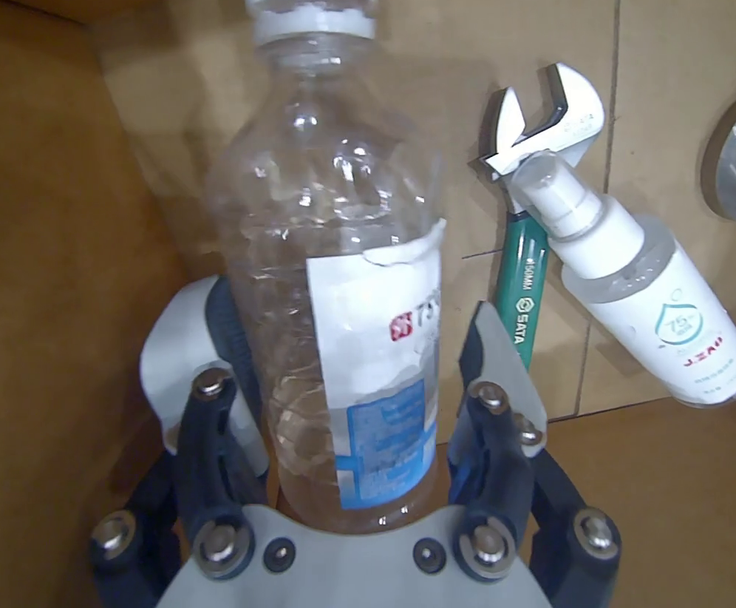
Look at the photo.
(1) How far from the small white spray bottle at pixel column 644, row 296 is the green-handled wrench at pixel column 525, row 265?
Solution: 0.043 m
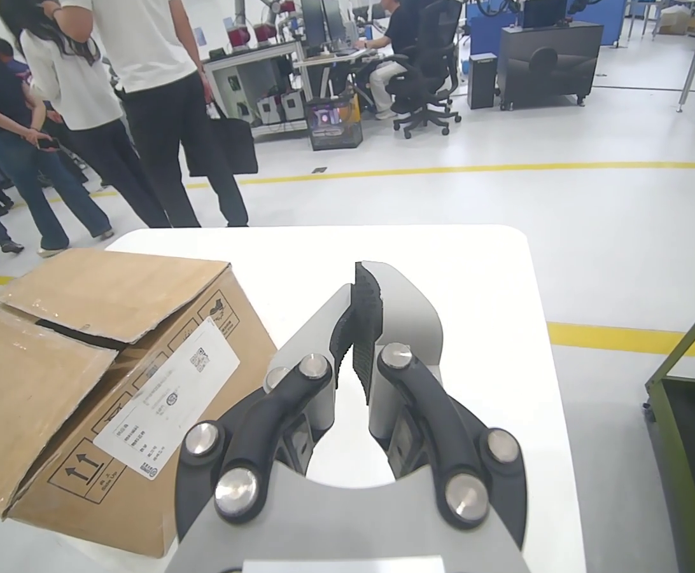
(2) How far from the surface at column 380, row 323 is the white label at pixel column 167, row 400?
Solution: 0.251 m
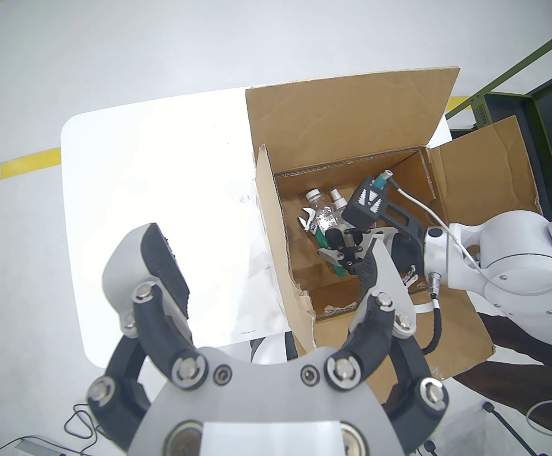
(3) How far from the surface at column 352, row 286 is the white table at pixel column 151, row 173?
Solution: 0.513 m
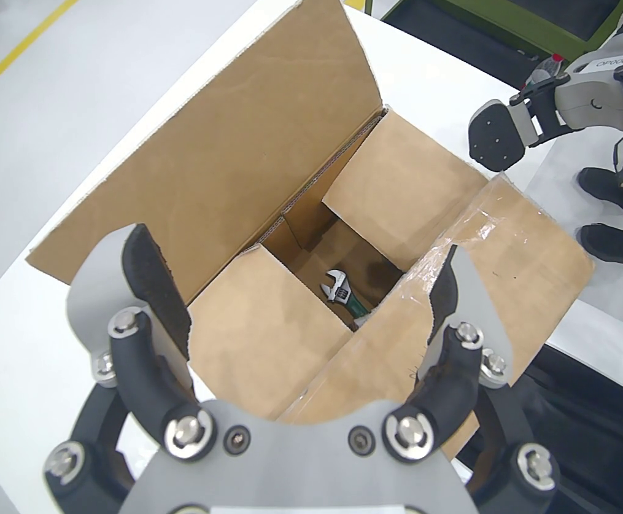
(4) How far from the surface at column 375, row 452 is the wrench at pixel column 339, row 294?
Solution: 0.346 m
